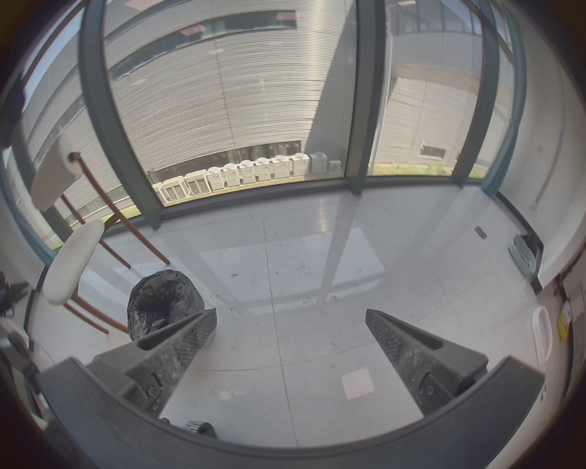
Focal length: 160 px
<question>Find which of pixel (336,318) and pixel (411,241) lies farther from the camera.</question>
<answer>Pixel (411,241)</answer>
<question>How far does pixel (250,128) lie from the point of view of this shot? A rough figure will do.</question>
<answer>0.79 m</answer>
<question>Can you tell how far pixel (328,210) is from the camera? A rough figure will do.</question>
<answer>0.95 m</answer>
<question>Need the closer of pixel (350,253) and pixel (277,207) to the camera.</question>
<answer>Pixel (350,253)</answer>
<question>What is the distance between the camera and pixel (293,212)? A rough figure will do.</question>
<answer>0.95 m</answer>
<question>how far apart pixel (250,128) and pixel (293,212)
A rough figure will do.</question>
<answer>0.56 m</answer>
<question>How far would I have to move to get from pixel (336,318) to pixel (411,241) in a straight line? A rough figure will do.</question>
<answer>0.62 m</answer>
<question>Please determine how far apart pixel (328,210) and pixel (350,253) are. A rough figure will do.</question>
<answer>0.32 m</answer>
